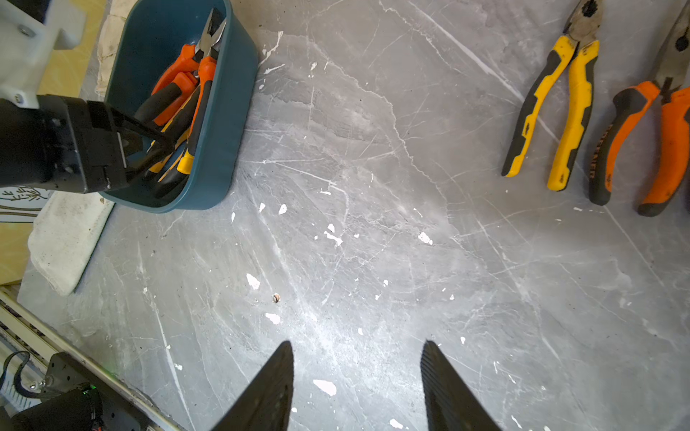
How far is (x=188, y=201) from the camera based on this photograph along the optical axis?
0.253 meters

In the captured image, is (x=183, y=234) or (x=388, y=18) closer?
(x=388, y=18)

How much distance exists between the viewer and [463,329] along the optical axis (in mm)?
230

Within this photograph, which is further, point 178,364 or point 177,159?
point 178,364

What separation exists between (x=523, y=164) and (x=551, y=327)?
13.8 centimetres

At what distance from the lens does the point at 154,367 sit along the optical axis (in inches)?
12.46

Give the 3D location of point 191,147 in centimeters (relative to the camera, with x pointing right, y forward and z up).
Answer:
(-17.3, 26.2, 6.9)

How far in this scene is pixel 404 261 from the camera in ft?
0.817

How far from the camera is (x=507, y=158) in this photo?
0.227 m

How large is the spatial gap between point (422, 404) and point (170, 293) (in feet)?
1.076

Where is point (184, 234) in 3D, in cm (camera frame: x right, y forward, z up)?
(-22.4, 32.4, -2.2)

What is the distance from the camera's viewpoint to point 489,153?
9.41 inches

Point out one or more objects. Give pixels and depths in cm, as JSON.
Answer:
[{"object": "laid-out pairs", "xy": [575, 112], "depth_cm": 21.2}]

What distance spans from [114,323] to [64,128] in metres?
0.285

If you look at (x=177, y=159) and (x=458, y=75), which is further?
(x=177, y=159)

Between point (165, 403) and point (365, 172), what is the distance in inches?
14.54

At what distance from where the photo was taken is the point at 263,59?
318 millimetres

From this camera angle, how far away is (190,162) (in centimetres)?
26.9
